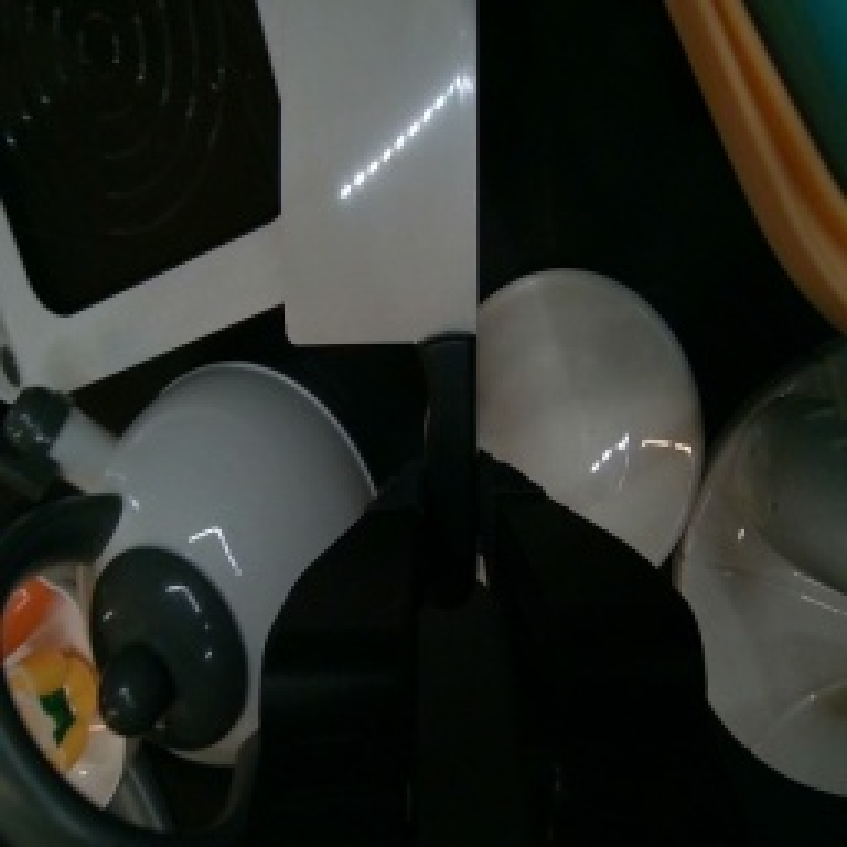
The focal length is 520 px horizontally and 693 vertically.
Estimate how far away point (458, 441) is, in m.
0.12
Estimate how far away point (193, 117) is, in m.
0.18
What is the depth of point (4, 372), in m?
0.21
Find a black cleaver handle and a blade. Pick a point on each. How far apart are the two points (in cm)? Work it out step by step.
Black cleaver handle: pixel (451, 468), depth ≈ 12.3 cm
Blade: pixel (385, 183), depth ≈ 11.6 cm
Offset in the image plane ≈ 5.0 cm
Depth offset = 12.3 - 11.6 = 0.7 cm
Distance = √(offset in the image plane² + depth offset²) = √(5.0² + 0.7²) = 5.0 cm
